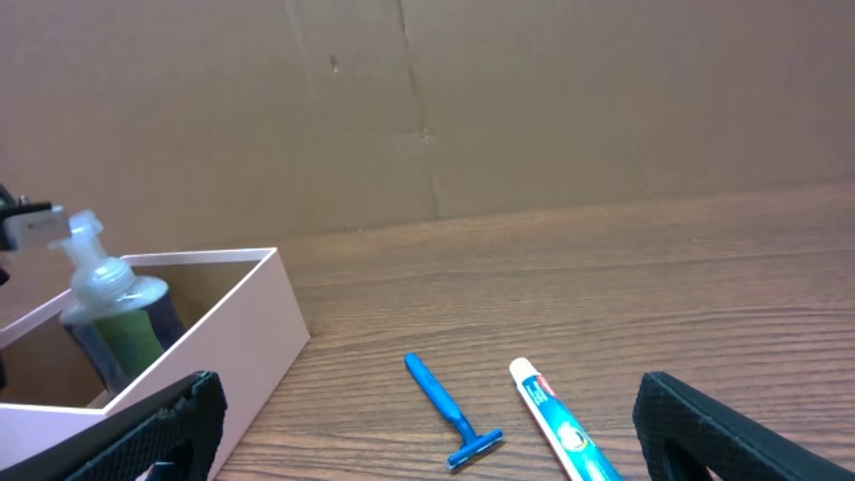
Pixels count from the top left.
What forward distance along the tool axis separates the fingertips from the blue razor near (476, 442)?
13.0 cm
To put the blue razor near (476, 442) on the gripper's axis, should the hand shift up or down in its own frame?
Down
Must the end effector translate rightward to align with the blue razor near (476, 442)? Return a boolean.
True
